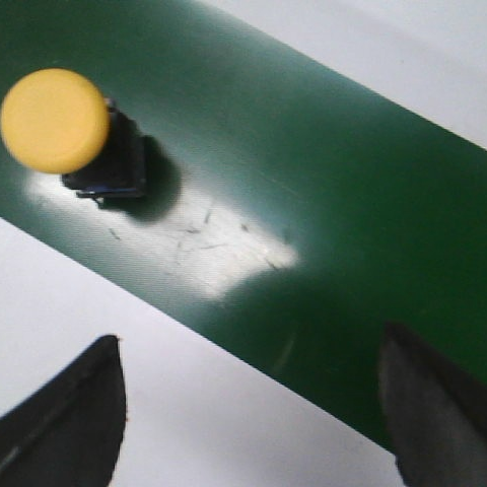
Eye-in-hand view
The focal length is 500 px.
1. Report the horizontal and vertical correction that brings the gripper in line with the yellow button. [inches]
Adjust 2.7in left and 1.8in up.
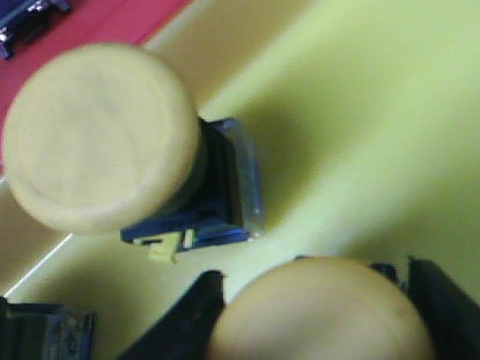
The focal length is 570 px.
2. Report the horizontal and vertical correction that brings the gripper in line with the yellow button at (100, 145). [inches]
Adjust 1.7in left and 1.4in up.
